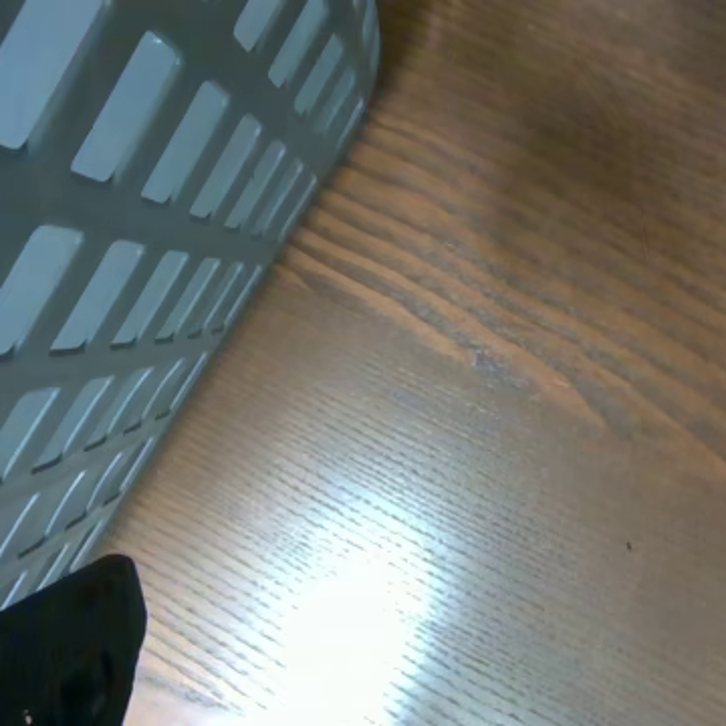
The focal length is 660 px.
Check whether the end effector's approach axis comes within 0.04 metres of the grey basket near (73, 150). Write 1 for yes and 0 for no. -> 0
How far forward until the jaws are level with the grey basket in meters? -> 0.049
